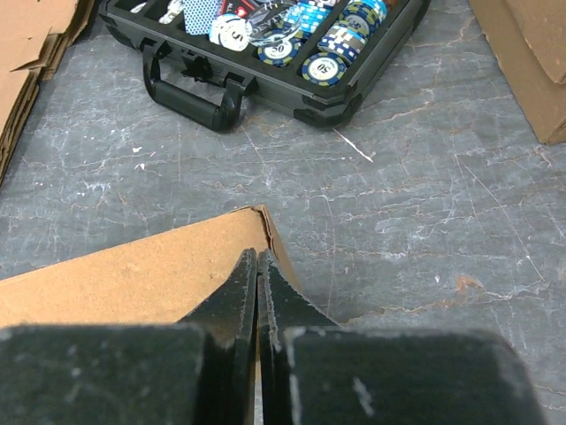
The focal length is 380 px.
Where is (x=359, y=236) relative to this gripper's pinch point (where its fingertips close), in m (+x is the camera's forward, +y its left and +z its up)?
(0.192, -0.077, -0.004)

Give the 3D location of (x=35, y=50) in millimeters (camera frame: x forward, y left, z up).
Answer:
(474, 320, 210)

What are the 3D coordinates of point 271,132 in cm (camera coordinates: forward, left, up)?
(40.3, 1.3, 8.4)

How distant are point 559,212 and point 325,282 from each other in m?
0.20

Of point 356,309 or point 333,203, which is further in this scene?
point 333,203

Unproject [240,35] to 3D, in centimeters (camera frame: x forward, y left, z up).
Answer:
(39.1, 4.5, 18.2)

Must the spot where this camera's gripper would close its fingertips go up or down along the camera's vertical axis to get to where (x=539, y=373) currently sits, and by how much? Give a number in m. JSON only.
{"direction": "down", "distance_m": 0.098}

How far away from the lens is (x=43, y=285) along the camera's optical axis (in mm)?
164

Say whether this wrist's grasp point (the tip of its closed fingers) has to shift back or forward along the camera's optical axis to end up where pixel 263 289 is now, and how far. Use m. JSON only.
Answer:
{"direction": "back", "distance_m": 0.046}

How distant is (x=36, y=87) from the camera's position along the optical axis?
0.47m

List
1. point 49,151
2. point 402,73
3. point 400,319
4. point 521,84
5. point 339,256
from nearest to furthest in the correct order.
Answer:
1. point 400,319
2. point 339,256
3. point 521,84
4. point 402,73
5. point 49,151

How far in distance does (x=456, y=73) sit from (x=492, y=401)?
1.415 ft

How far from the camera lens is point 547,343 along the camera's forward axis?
288 millimetres

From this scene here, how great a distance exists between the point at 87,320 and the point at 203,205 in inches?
8.86

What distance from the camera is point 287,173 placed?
0.38m

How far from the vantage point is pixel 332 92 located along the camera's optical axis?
0.34 m

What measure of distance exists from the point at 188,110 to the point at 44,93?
0.23m

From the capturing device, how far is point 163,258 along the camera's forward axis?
16.8 cm

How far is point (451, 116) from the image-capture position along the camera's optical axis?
379 mm

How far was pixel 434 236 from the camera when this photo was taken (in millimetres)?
332

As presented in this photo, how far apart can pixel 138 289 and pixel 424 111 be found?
0.33 meters

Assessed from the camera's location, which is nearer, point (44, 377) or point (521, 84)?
point (44, 377)

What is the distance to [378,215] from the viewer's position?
34.8cm

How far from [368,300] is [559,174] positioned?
0.20 meters

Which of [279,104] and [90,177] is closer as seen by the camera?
[279,104]

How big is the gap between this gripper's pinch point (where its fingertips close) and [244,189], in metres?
0.23

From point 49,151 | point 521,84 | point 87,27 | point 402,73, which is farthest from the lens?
point 87,27
